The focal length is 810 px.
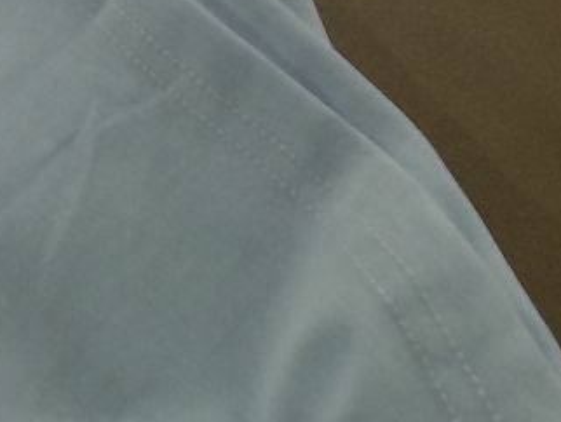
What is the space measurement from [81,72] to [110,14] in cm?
1.6

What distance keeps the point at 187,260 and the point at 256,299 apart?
1.8 centimetres

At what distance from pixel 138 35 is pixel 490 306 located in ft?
0.335

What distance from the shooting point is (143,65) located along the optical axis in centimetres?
19.1

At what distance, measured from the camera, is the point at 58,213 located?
188 millimetres

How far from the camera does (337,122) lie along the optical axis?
178mm

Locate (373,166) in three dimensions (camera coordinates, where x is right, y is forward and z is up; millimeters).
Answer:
(20, 173, 10)

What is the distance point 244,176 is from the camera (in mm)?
182

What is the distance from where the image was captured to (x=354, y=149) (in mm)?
176

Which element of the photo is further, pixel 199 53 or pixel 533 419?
pixel 199 53

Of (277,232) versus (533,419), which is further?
(277,232)

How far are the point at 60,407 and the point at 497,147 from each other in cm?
11.2

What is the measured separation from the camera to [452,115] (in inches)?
7.02

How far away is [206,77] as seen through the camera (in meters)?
0.187

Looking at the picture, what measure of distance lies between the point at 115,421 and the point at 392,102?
9.4 centimetres

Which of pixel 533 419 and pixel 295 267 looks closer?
pixel 533 419

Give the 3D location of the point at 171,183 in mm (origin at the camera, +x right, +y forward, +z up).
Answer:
(-25, 184, 6)

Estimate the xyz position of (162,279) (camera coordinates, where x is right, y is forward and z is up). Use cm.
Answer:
(-2.6, 18.0, -1.5)

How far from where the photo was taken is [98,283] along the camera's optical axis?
0.183 m

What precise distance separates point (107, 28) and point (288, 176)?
0.059 meters

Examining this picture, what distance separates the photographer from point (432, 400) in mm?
159
